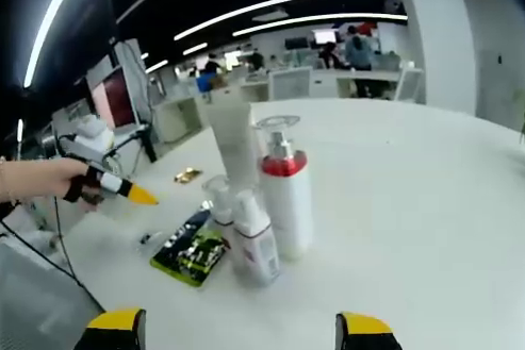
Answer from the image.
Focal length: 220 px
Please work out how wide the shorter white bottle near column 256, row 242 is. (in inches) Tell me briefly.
About 1.4 in.

